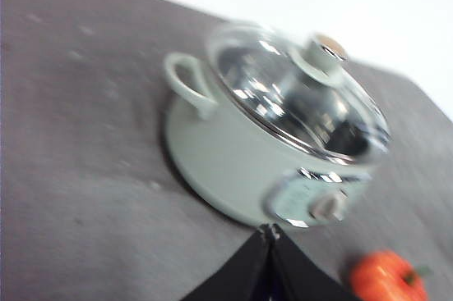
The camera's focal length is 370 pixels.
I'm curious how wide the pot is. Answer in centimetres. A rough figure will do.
Close to 27 centimeters.

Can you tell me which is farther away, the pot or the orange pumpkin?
My answer is the orange pumpkin.

